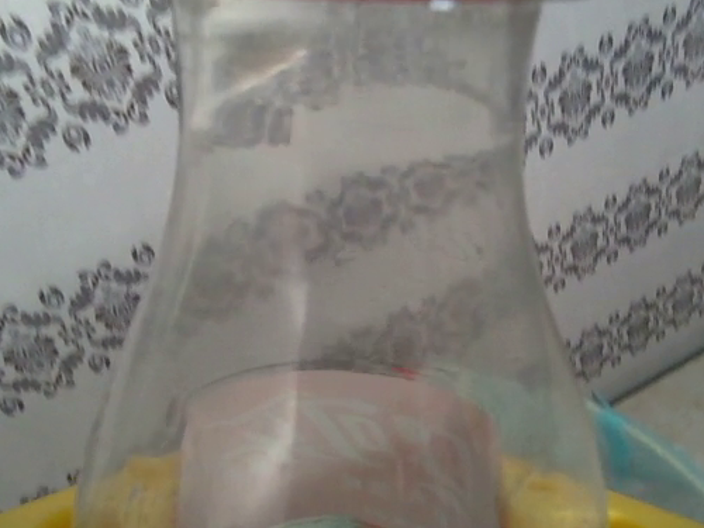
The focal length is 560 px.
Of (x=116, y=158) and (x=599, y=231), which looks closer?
(x=116, y=158)

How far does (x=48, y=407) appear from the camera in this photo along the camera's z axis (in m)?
0.356

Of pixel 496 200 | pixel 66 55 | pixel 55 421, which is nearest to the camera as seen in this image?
pixel 66 55

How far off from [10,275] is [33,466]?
145 millimetres

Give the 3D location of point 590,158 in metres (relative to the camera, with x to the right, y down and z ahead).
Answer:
(0.192, -0.085, 0.453)

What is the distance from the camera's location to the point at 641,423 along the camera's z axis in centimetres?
55.9

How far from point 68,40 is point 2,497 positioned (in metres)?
0.273

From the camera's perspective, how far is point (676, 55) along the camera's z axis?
0.443 metres

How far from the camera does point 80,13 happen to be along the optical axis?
0.913 feet

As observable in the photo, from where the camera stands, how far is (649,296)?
55.7cm

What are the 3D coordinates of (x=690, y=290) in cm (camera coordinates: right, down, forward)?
(35.2, 2.8, 58.1)

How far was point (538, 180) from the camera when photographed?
1.446 ft

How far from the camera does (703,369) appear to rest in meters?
0.589

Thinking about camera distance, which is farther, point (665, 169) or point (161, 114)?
point (665, 169)

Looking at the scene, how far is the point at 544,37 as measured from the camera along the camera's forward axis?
1.279 feet

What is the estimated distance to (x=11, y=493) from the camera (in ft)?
0.239

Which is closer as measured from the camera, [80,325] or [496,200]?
[80,325]

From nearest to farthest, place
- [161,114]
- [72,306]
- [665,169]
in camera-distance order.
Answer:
[161,114] < [72,306] < [665,169]

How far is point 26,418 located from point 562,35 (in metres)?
0.449

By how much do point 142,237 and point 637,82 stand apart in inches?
15.18

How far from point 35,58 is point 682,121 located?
1.582ft

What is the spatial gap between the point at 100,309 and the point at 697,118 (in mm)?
498

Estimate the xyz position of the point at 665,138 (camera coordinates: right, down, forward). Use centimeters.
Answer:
(26.5, -10.6, 47.5)
